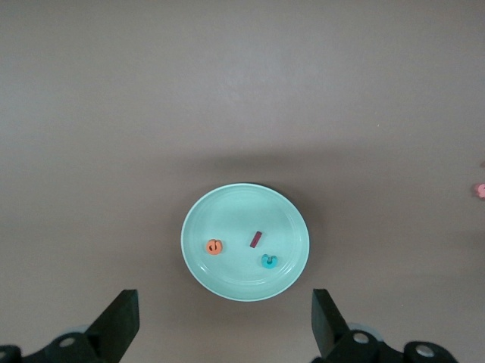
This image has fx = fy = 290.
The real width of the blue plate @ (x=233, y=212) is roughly 8 inches.
